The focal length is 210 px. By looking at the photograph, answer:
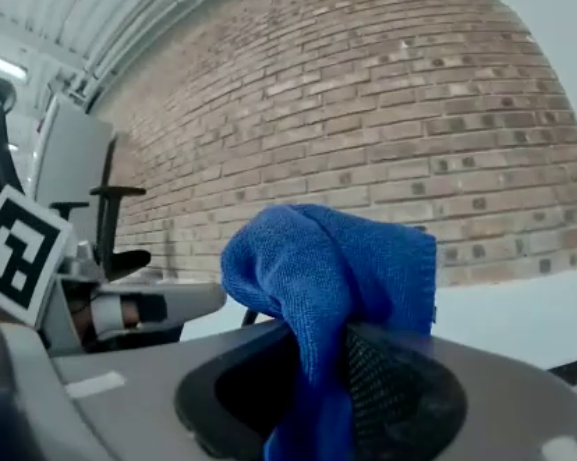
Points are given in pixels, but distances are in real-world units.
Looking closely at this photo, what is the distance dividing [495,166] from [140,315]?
0.689 meters

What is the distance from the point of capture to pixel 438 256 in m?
0.433

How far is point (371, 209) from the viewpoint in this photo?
52.1 cm

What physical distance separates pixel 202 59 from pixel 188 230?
0.935 meters

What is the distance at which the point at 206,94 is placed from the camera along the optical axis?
34.55 inches

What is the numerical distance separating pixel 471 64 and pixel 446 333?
0.770 meters

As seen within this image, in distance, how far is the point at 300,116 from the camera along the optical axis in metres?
0.635

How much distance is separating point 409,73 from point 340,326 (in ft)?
2.364

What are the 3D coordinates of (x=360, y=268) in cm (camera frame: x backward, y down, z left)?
(-9.8, 1.9, -3.5)

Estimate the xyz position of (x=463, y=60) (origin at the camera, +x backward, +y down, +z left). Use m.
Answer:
(-0.384, -0.516, -0.506)

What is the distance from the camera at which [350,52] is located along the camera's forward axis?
1.833 ft

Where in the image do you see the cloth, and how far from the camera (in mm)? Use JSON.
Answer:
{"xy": [331, 286], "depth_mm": 94}

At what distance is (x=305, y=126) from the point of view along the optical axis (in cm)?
62.3

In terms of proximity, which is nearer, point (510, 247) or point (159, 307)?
point (159, 307)

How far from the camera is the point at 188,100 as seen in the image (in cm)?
94.5

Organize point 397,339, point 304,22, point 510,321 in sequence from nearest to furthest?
1. point 397,339
2. point 510,321
3. point 304,22

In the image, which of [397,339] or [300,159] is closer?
[397,339]

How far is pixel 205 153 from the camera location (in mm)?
835
